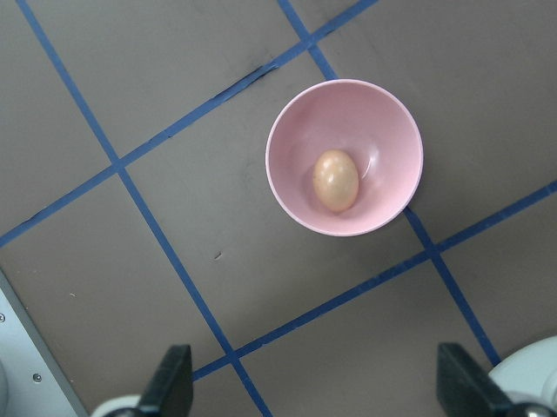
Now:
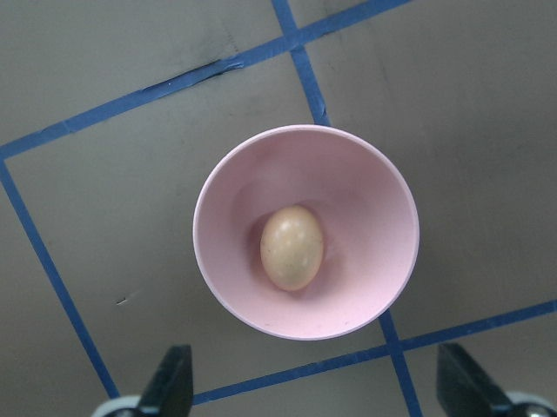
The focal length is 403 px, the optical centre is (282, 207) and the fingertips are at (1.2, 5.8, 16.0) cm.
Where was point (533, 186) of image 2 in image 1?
[502, 102]
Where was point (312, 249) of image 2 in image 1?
[350, 175]
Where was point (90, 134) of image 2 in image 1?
[183, 135]
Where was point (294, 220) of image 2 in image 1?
[333, 156]
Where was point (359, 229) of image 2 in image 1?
[381, 160]
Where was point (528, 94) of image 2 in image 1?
[478, 39]
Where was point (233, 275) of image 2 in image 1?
[300, 206]
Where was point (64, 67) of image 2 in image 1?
[160, 94]
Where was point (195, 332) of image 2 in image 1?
[276, 271]
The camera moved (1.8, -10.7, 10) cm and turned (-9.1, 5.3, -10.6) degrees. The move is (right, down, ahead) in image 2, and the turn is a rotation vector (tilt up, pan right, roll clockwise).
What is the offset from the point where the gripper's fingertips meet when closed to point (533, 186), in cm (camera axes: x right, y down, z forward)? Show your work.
In image 1: (502, 102)
Lens distortion: small
Corrected for the turn = (502, 102) rotated by (9.1, -5.3, 10.6) degrees = (486, 77)
Parallax in y = 77 - 186 = -109 px
Pixels from centre = 77 - 207 = -130 px
Depth = (focal length * move down - pixels from centre * move ahead) / parallax = (403 * (-10.7) - (-130) * 10) / (-109) = (-4312.1 - (-1300)) / (-109) = -3012.1 / (-109) = 27.6 cm
Right of the camera = (x - centre x) * depth / focal length = (533 - 282) * 27.6 / 403 = 17.2 cm
Down from the camera = (y - centre y) * depth / focal length = (186 - 207) * 27.6 / 403 = -1.4 cm
From the fingertips = (right, down, depth) - fingertips = (17.2, -1.4, 27.6) - (1.2, 5.8, 16.0) = (16.0, -7.2, 11.6) cm
Is that point where the fingertips would close? no
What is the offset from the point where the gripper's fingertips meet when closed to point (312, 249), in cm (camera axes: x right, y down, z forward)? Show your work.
In image 1: (350, 175)
Lens distortion: small
Corrected for the turn = (350, 175) rotated by (9.1, -5.3, 10.6) degrees = (324, 120)
Parallax in y = 120 - 249 = -129 px
Pixels from centre = 120 - 207 = -87 px
Depth = (focal length * move down - pixels from centre * move ahead) / parallax = (403 * (-10.7) - (-87) * 10) / (-129) = (-4312.1 - (-870)) / (-129) = -3442.1 / (-129) = 26.7 cm
Right of the camera = (x - centre x) * depth / focal length = (312 - 282) * 26.7 / 403 = 2.0 cm
Down from the camera = (y - centre y) * depth / focal length = (249 - 207) * 26.7 / 403 = 2.8 cm
From the fingertips = (right, down, depth) - fingertips = (2.0, 2.8, 26.7) - (1.2, 5.8, 16.0) = (0.8, -3.0, 10.7) cm
Is that point where the fingertips would close? no
